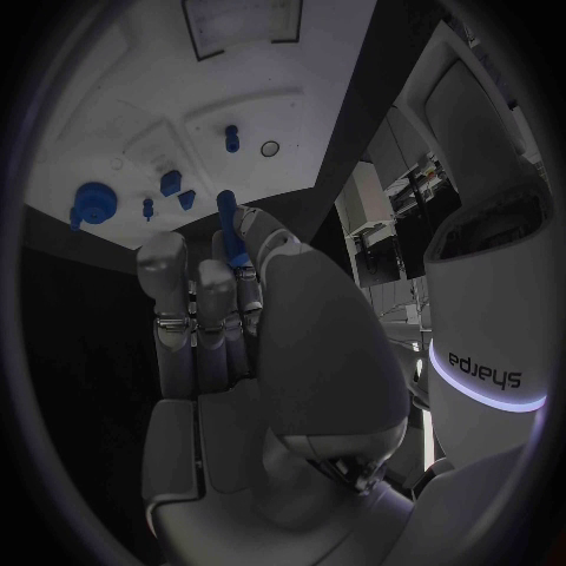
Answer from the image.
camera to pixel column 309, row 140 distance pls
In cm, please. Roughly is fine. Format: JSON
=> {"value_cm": 17}
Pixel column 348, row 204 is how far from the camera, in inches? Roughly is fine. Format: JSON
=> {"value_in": 54}
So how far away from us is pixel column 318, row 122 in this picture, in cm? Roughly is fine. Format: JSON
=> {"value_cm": 14}
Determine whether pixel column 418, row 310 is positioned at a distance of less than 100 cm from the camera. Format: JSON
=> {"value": false}
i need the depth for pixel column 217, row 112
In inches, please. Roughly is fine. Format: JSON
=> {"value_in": 4}
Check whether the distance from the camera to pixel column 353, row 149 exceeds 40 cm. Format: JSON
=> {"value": false}
